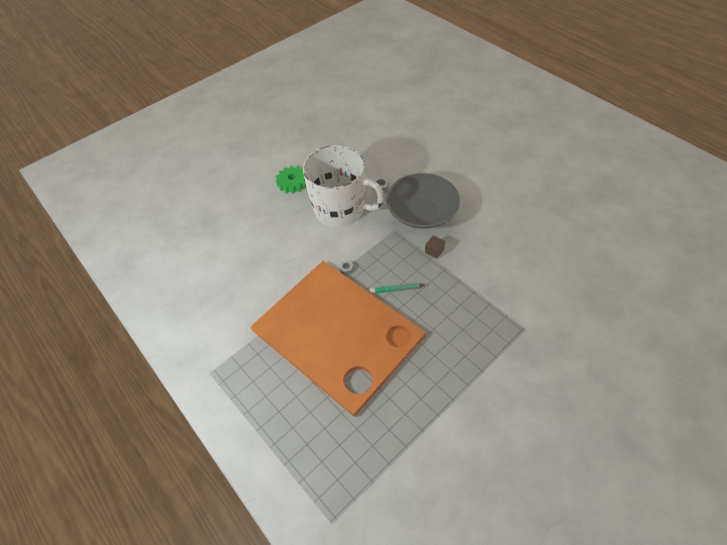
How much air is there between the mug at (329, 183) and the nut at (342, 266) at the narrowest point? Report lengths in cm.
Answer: 7.6
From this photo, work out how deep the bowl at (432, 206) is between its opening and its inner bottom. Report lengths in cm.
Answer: 2.7
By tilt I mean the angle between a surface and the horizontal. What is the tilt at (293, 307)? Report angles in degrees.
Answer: 0
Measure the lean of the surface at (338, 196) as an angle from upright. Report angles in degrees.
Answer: 1
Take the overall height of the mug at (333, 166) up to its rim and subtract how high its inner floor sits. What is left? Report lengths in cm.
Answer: 9.5
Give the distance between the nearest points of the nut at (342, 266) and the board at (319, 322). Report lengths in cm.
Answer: 0.5
